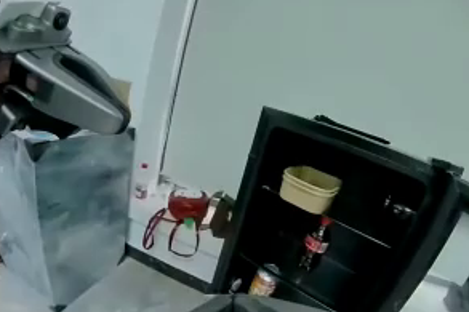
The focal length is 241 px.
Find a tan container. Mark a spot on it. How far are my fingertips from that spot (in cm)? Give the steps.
Where the fingertips would meet: pixel (219, 293), depth ≈ 10.7 cm
Tan container: pixel (310, 189), depth ≈ 48.4 cm
Ahead = object depth − fingertip depth = 48.4 − 10.7 = 37.7 cm
Right of the fingertips ≈ 16.2 cm
Down from the fingertips ≈ -3.3 cm
Total distance = √(ahead² + right² + down²) = √(37.7² + 16.2² + (-3.3)²) = 41.2 cm
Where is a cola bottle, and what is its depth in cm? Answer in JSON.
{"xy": [316, 244], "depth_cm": 61.5}
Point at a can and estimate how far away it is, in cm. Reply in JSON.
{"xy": [264, 282], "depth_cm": 64.3}
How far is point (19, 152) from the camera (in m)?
0.673
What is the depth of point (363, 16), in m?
0.956
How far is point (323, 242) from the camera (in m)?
0.612
